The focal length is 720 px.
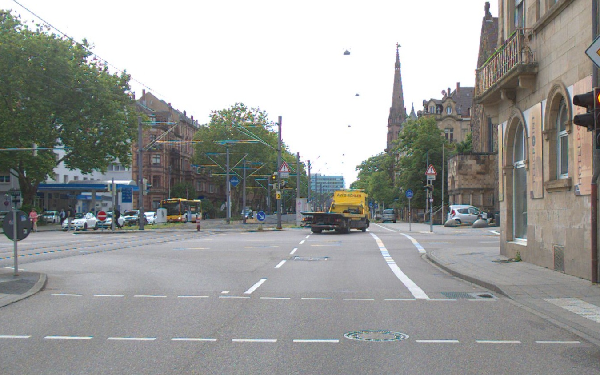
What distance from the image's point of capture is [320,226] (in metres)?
41.4

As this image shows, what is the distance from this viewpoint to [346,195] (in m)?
48.7

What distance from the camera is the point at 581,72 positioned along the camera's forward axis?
14.2 metres

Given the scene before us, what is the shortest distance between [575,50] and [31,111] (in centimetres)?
6325

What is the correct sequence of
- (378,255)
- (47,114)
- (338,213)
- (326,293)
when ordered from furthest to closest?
(47,114) > (338,213) > (378,255) > (326,293)

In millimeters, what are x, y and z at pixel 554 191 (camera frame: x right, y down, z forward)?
(5808, 78, 16033)

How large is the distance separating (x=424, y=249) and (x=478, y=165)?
46.3 metres

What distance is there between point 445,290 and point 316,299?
114 inches

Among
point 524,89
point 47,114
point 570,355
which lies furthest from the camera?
point 47,114

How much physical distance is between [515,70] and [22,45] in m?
59.0

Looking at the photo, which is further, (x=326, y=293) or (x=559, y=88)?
(x=559, y=88)

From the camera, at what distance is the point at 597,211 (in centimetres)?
1313

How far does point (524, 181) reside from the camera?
20705 millimetres

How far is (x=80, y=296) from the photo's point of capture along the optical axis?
479 inches

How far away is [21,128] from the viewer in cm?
6870

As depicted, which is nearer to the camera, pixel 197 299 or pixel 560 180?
pixel 197 299

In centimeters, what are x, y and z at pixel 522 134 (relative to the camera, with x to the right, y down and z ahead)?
(638, -146, 2022)

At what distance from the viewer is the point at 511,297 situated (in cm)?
1206

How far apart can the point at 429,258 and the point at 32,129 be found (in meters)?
56.4

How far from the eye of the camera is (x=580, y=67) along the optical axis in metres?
14.2

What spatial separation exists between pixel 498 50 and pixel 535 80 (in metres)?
2.49

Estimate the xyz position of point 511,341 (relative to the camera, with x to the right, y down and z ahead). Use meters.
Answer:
(2.38, 1.66, 7.91)

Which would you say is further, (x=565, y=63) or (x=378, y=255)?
(x=378, y=255)
